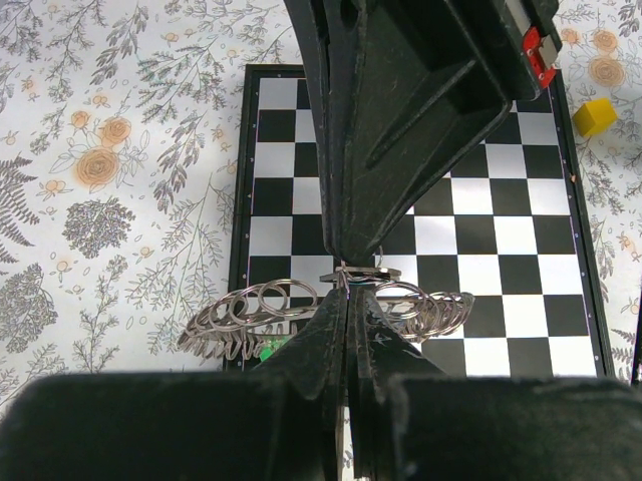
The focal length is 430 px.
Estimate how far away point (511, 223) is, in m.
0.383
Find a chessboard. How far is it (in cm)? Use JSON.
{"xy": [490, 239], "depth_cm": 37.8}
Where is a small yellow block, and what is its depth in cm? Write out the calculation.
Position in the image: (596, 115)
Endpoints: (587, 103), (602, 131)
Size in the image = √((602 − 587)² + (131 − 103)²) = 32 px
Real size ≈ 3.2 cm
Depth = focal length × real size / size in the image = 430 × 3.2 / 32 = 43.0 cm
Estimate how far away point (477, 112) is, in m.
0.151
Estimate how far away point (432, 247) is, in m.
0.373
